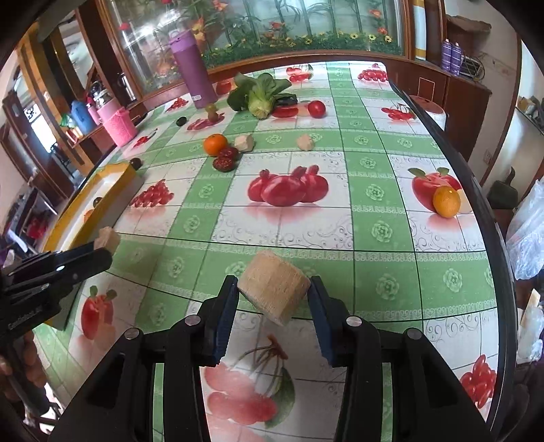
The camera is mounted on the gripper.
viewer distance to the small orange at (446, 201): 6 inches.
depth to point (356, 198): 8 inches.
